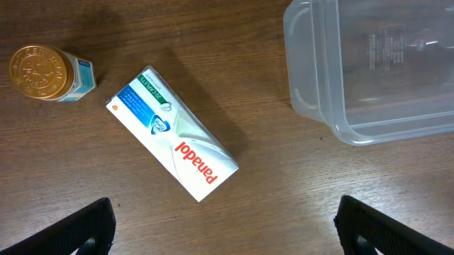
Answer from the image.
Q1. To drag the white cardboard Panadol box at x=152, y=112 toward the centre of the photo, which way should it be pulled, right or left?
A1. Right

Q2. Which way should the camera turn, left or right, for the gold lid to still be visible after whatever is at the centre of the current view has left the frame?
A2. Left

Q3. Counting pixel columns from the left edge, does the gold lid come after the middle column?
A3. No

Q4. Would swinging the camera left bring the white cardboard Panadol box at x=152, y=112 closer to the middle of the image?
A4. Yes

